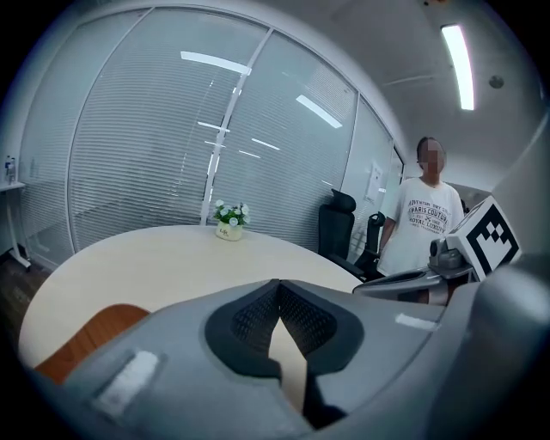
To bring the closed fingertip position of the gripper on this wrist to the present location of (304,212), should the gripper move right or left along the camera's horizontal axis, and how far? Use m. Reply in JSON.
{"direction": "right", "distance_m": 0.215}

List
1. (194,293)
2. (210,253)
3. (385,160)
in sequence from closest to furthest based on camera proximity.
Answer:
(194,293) < (210,253) < (385,160)

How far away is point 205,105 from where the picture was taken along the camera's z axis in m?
0.552

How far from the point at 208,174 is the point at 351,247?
1709 millimetres

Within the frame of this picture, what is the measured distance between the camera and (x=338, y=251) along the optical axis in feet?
3.555

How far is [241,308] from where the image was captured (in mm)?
59

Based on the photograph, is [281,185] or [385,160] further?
[385,160]

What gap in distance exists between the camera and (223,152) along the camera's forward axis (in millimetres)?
676

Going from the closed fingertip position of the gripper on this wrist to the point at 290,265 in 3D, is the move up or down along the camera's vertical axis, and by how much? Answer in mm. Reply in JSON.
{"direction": "down", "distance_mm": 135}

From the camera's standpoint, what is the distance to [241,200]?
0.794 m

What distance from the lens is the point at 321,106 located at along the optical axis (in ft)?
2.793

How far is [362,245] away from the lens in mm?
1638

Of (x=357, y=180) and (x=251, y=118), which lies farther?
(x=357, y=180)

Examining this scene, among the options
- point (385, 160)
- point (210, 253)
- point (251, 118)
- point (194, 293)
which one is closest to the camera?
point (194, 293)

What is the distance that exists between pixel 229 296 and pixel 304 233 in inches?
41.76

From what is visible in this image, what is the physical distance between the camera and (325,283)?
1.352 feet

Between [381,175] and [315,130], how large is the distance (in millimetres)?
1305

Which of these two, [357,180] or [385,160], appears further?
[385,160]

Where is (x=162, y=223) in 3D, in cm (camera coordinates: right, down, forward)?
(-66.7, 3.2, 61.4)

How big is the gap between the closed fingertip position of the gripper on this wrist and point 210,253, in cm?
40.7

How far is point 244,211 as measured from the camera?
0.551 metres

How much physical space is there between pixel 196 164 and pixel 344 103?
140.8cm

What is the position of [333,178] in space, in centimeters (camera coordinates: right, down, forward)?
(51.0, -35.3, 108.7)

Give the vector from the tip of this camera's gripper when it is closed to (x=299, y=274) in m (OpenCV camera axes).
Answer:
(0.072, 0.150, 0.327)

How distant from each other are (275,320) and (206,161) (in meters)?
0.798

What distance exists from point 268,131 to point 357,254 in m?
1.861

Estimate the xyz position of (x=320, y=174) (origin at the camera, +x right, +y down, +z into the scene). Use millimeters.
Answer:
(353, -358, 1008)
